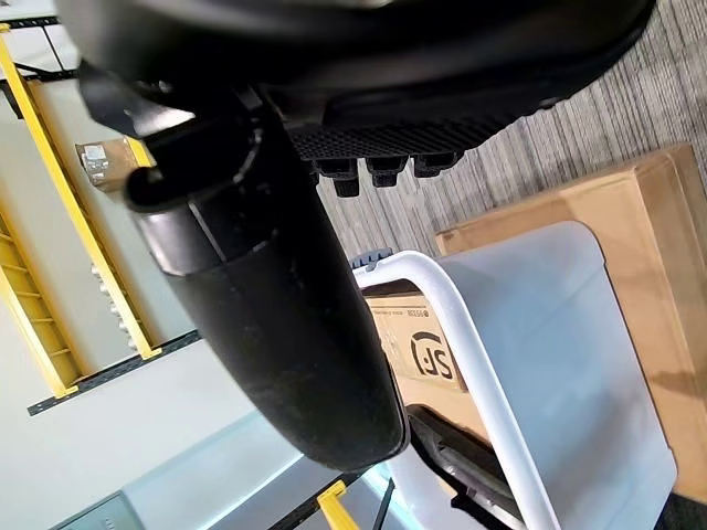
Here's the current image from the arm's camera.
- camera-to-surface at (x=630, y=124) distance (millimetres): 523
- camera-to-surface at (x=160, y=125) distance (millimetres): 52
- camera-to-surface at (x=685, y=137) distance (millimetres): 475
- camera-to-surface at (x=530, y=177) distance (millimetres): 688
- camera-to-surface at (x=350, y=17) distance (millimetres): 45
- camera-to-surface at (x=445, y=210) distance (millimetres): 922
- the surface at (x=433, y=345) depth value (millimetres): 458
